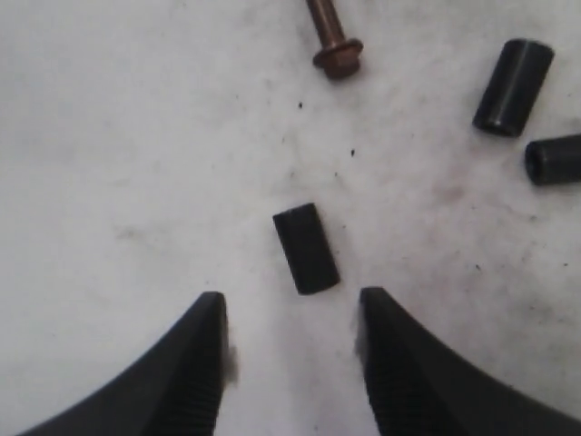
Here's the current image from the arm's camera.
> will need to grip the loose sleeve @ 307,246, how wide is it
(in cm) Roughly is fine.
About 2 cm across.
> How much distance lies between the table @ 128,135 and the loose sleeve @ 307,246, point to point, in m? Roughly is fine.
About 0.09 m, straight-line.
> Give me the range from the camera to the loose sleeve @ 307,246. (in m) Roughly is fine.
Roughly 0.17 m from the viewpoint.
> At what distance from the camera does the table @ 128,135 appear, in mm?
Looks like 195 mm.
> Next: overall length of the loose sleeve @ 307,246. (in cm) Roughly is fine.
Roughly 3 cm.
